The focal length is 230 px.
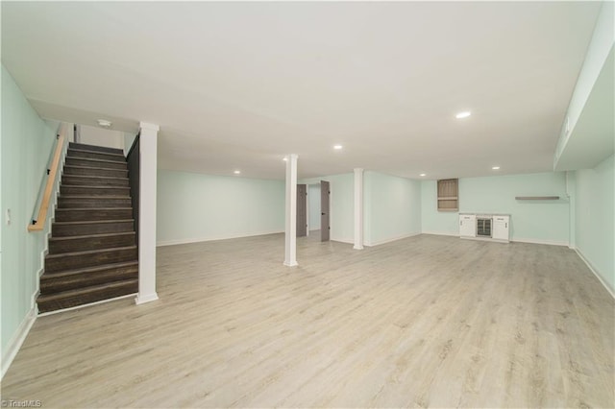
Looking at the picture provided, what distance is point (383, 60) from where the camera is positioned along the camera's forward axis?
1675 mm

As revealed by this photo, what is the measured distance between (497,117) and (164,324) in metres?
4.49

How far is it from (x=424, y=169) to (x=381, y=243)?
2.63 metres

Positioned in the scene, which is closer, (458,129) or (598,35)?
(598,35)

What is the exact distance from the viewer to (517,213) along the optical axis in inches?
302

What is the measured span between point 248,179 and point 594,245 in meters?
9.23

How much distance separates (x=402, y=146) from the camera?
4.16 m

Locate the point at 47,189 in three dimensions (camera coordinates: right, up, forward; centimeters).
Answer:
(-316, 18, 280)

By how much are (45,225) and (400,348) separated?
4462 mm

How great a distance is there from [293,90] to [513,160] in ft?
19.6

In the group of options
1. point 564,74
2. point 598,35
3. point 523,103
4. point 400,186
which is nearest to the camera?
point 598,35

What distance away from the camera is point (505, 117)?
277 cm

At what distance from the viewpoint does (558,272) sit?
4.36m

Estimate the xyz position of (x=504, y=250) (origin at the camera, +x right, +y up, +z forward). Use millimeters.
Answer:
(5497, -1271, 6395)

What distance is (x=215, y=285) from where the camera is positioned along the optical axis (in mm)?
3650

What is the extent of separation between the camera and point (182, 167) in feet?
21.7

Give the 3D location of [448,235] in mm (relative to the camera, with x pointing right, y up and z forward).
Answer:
(5506, -1221, 8984)

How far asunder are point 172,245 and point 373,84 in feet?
23.8

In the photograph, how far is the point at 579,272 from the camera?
4355 millimetres

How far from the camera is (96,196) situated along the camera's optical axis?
3.80 m

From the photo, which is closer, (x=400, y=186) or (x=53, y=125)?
(x=53, y=125)

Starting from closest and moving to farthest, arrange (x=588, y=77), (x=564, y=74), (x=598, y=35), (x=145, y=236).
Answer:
(x=598, y=35), (x=588, y=77), (x=564, y=74), (x=145, y=236)
